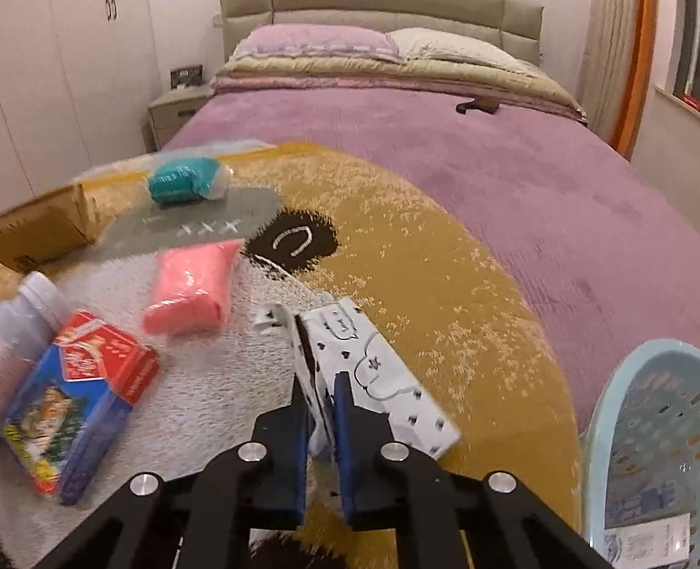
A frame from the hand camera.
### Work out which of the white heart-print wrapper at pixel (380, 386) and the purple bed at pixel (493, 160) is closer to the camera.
Comparing the white heart-print wrapper at pixel (380, 386) and the purple bed at pixel (493, 160), the smaller distance from the camera belongs to the white heart-print wrapper.

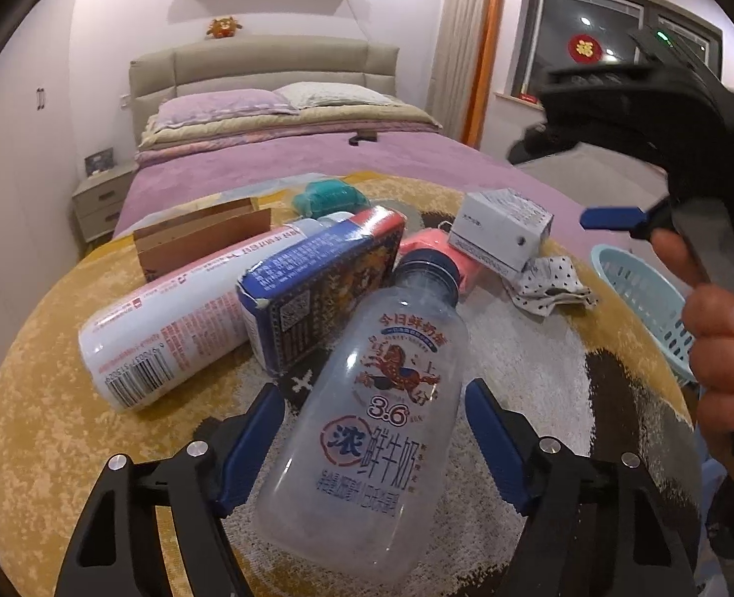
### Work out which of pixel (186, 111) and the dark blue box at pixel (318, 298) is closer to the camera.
Comparing pixel (186, 111) and the dark blue box at pixel (318, 298), the smaller distance from the camera belongs to the dark blue box at pixel (318, 298).

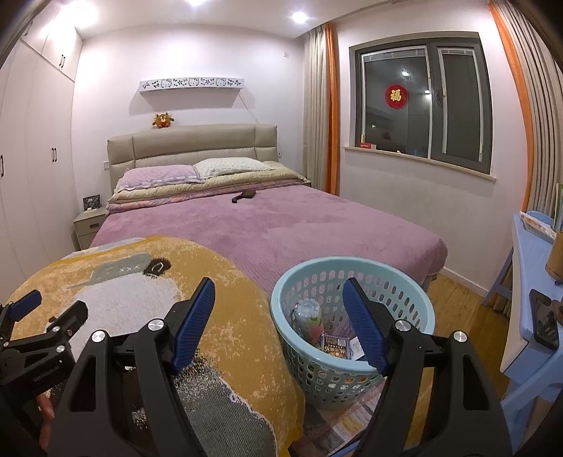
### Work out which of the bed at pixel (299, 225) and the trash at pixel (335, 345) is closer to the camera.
Comparing the bed at pixel (299, 225) and the trash at pixel (335, 345), the smaller distance from the camera belongs to the trash.

